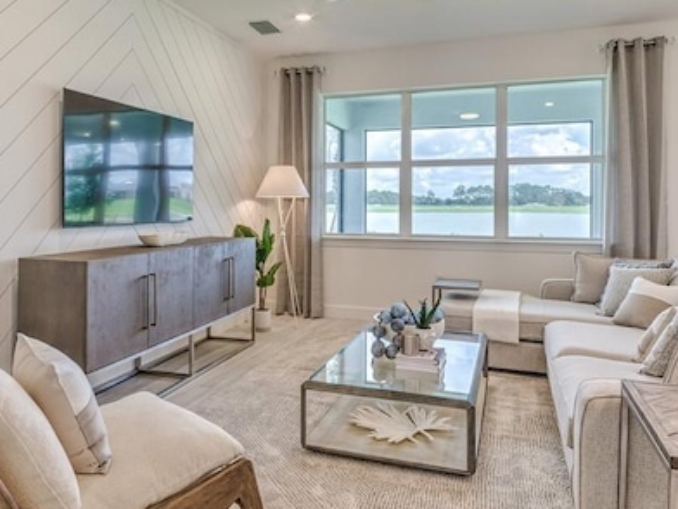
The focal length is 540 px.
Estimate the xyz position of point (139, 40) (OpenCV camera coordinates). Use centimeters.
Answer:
(-142, -152, 359)

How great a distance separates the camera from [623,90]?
4.69 m

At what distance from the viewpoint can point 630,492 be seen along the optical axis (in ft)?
6.07

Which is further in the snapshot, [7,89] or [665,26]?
[665,26]

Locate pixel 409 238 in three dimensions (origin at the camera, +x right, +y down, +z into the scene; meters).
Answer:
(0.69, -0.18, 5.50)

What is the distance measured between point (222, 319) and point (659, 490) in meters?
2.85

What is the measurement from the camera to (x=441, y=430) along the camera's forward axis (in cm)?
292

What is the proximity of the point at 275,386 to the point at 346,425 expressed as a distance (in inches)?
28.7

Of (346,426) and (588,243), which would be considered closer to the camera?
(346,426)

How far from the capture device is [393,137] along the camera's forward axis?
18.3 ft

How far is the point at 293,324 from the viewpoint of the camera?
5.31 m

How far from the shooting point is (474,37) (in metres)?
5.03

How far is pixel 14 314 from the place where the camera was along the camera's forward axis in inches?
109

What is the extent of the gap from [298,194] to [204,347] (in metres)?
1.61

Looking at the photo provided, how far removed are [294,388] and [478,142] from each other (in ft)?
10.4

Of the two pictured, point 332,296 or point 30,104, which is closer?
point 30,104

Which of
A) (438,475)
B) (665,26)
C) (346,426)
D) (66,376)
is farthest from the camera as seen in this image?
(665,26)

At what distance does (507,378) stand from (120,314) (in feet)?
8.53

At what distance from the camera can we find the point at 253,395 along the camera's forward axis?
3342 mm

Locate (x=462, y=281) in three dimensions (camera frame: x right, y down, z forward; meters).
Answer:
(1.08, 0.22, 4.91)

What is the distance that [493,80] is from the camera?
508 cm

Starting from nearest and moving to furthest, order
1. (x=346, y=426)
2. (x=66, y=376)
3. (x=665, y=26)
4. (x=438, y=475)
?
(x=66, y=376) < (x=438, y=475) < (x=346, y=426) < (x=665, y=26)

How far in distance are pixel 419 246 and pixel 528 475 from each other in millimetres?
3155
